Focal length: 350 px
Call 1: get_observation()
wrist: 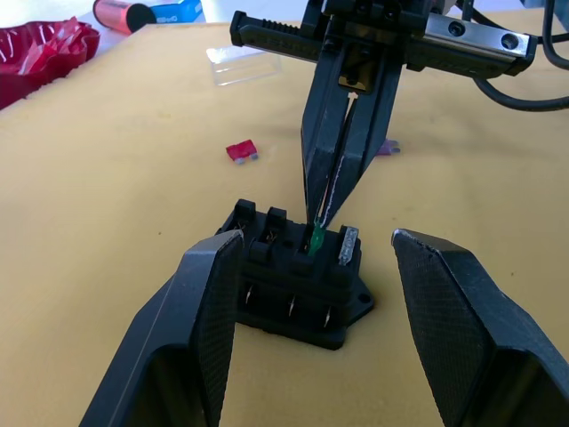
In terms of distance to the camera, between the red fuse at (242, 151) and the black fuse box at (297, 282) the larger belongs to the red fuse.
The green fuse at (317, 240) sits 14 cm from the camera.
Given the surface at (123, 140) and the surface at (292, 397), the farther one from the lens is the surface at (123, 140).
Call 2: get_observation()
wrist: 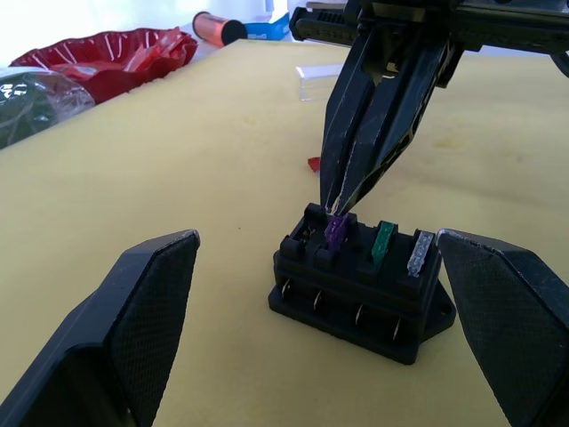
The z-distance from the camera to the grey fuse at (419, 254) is 13 cm.
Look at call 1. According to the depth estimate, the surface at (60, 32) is 48 cm from the camera.
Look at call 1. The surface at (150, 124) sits 29 cm from the camera.
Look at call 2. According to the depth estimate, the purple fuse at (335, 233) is 14 cm from the camera.
